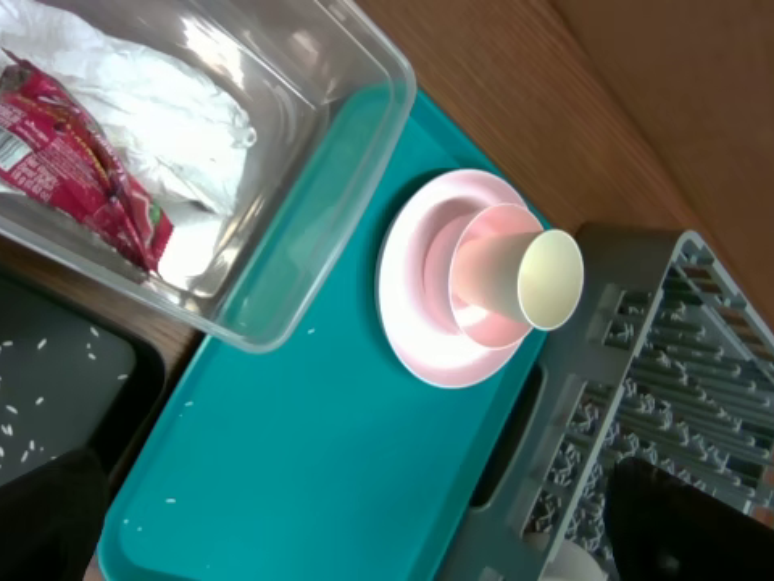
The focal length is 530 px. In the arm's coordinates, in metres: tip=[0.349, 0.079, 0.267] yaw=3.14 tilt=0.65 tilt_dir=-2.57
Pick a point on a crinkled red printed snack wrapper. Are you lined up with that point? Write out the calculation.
Crinkled red printed snack wrapper: pixel (31, 131)
Going straight down, the gripper lands at: (121, 298)
Gap right in the image: about -0.043 m
Gap up in the image: about 0.089 m
Image right, in the arm's axes = (cos(yaw), sin(yaw)) = (cos(3.14), sin(3.14)) = (-1.000, 0.002)
Image up, in the arm's axes = (-sin(yaw), cos(yaw)) = (-0.002, -1.000)
Move = gap right * image right + gap up * image up = -0.043 * (-1.000, 0.002) + 0.089 * (-0.002, -1.000) = (0.043, -0.089) m
Target = tip + move = (0.349, 0.079) + (0.043, -0.089) = (0.392, -0.010) m
Distance to move = sqrt(0.043^2 + (-0.089)^2) = 0.099 m
Lined up (within 0.02 m)? 0.099 >= 0.02, so no
